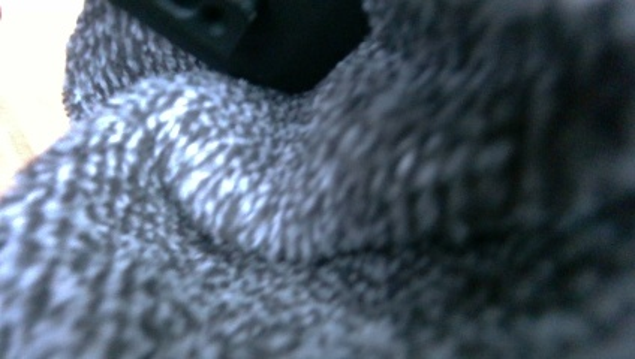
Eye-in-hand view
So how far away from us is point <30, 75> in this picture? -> 17.0 cm.
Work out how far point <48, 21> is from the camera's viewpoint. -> 19.3 cm.
